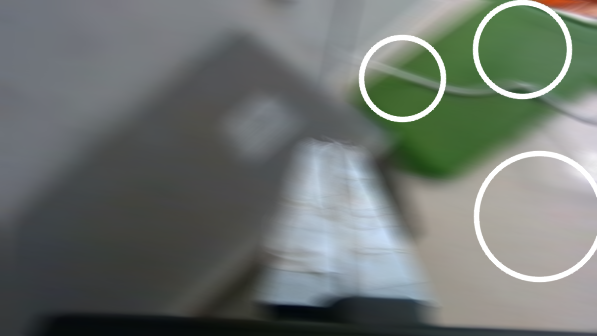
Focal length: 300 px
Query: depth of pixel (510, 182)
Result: 45.2 centimetres
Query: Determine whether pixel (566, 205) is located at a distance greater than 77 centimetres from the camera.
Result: no
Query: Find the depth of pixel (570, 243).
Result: 39.1 centimetres
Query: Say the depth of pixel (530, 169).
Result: 44.6 centimetres
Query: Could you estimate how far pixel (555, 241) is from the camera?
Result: 39.8 centimetres
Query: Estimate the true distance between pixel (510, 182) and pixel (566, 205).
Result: 7.0 centimetres
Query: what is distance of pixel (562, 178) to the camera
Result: 42.4 centimetres
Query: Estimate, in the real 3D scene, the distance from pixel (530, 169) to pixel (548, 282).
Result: 15.9 centimetres
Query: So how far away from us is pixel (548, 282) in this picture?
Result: 38.5 centimetres
